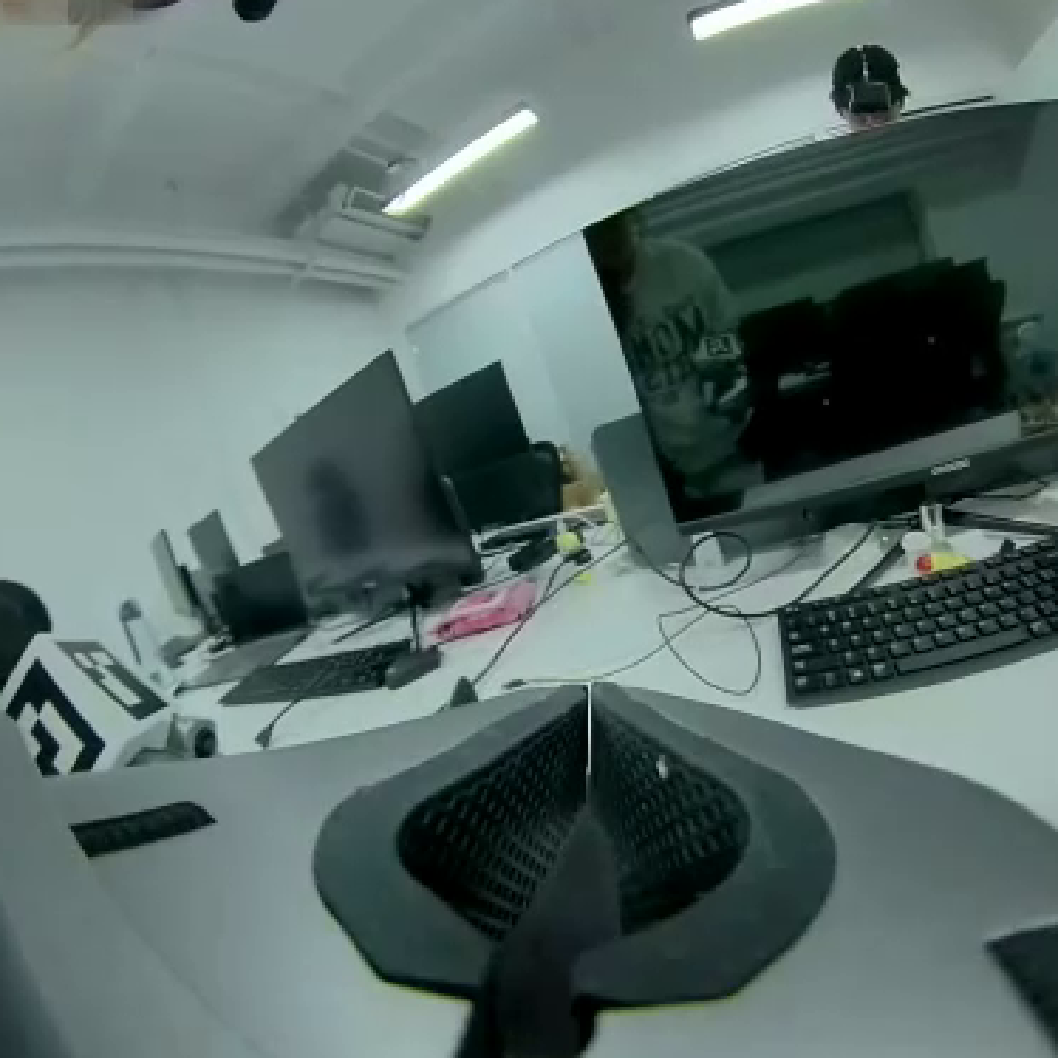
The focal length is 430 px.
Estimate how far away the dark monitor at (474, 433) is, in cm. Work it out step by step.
Actual size ≈ 21.2 cm
Edge pixels: (455, 383), (487, 464)
Apparent size = √((487 - 455)² + (464 - 383)²) = 87 px
Depth = focal length × actual size / apparent size = 430 × 21.2 / 87 = 104.8 cm
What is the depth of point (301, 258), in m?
2.524
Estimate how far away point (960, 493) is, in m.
0.455
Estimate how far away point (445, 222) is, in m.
3.135
